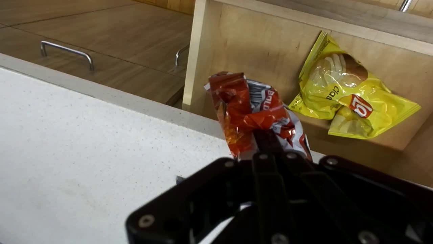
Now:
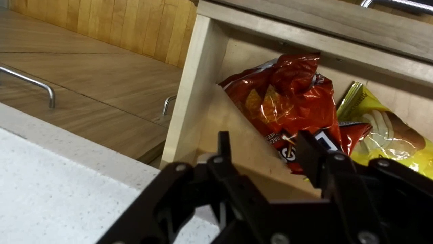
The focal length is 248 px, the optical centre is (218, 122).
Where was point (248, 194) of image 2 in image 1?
on the gripper
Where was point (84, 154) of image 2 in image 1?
[133, 104]
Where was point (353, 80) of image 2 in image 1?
[320, 29]
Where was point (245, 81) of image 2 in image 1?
moved
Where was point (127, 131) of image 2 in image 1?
[151, 84]
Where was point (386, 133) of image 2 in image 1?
[340, 70]
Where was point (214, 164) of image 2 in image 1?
on the gripper
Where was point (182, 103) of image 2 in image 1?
[191, 62]
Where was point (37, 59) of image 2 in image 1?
[60, 25]
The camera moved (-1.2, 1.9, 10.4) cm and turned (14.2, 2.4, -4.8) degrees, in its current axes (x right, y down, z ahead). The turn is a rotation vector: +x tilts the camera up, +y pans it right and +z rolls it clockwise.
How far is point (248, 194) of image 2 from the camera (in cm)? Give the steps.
Same point in image 1: it moves with the camera, so can't triangulate
Estimated depth ≈ 9.3 cm
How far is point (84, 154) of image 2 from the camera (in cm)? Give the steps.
Same point in image 1: (133, 104)
Lens distortion: small
Without the rotation = (133, 104) rotated by (-14.2, -2.4, 4.8) degrees = (120, 158)
Shift in x = 120 - 84 = 36 px
Pixels from centre = 120 - 218 = -98 px
Depth = (focal length · move right - pixels from centre · move ahead) / shift = (248 · (-1.2) - (-98) · 10.4) / 36 = (-297.6 - (-1019.2)) / 36 = 721.6 / 36 = 20.0 cm
